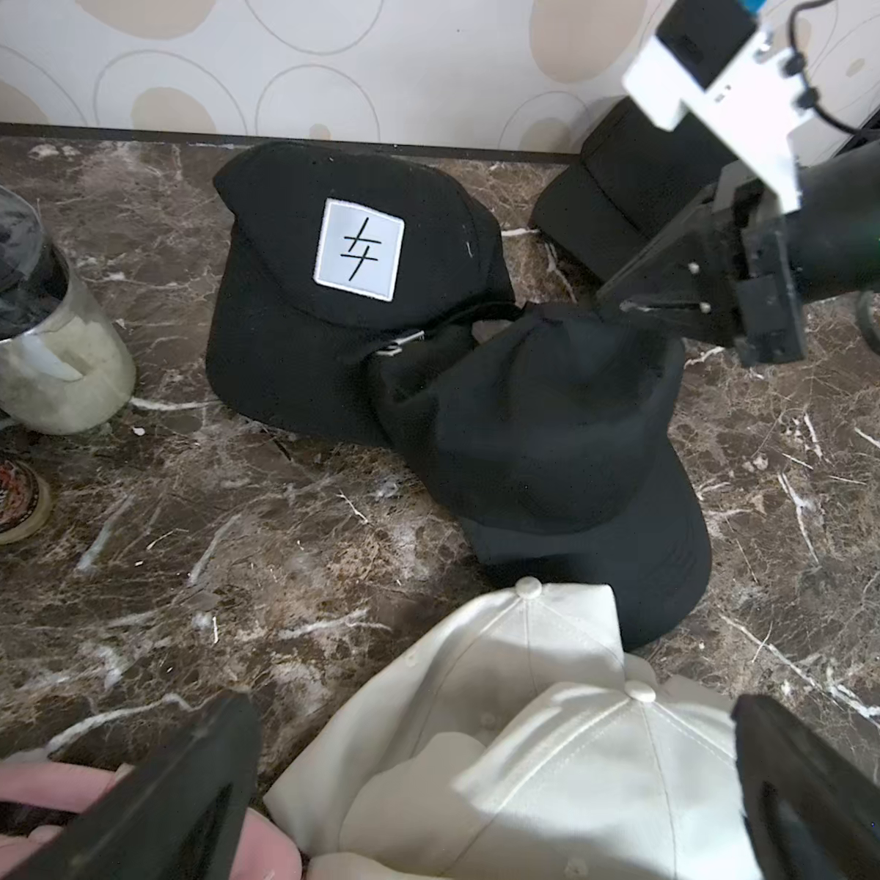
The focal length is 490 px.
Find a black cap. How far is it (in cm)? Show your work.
Pixel: (367, 248)
Endpoints: (335, 439), (376, 155)
Size in the image = sqrt((376 - 335)^2 + (439 - 155)^2) = 287 px
True size ≈ 17.4 cm
Distance = focal length * true size / size in the image = 490 * 17.4 / 287 = 29.7 cm
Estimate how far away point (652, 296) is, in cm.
26.4
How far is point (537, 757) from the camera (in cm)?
20.4
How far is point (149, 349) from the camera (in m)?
0.308
